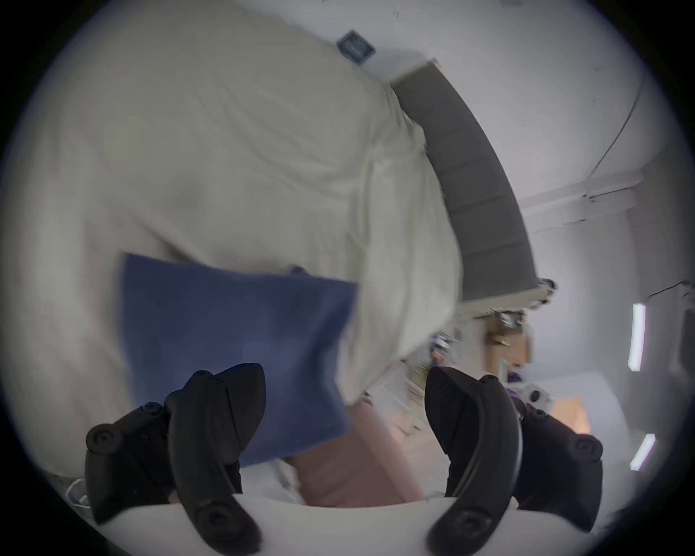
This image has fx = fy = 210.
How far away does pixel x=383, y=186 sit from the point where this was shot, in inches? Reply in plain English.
Pixel x=383, y=186 is at a depth of 17.1 inches.
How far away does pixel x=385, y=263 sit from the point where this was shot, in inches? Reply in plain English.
Pixel x=385, y=263 is at a depth of 15.2 inches.
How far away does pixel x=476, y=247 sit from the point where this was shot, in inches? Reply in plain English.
Pixel x=476, y=247 is at a depth of 24.3 inches.
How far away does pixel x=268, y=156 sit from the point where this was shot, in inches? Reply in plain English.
Pixel x=268, y=156 is at a depth of 9.0 inches.
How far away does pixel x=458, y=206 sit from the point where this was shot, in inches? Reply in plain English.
Pixel x=458, y=206 is at a depth of 25.3 inches.
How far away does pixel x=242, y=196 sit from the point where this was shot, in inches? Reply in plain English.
Pixel x=242, y=196 is at a depth of 7.9 inches.
